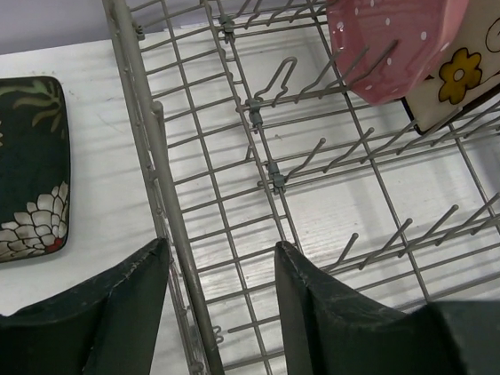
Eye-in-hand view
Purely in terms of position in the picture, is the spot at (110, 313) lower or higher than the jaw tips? lower
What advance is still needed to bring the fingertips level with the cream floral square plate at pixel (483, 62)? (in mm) 201
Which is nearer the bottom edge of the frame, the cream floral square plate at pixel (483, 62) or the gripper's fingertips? the gripper's fingertips
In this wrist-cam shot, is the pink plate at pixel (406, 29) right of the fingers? yes
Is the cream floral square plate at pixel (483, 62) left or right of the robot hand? right
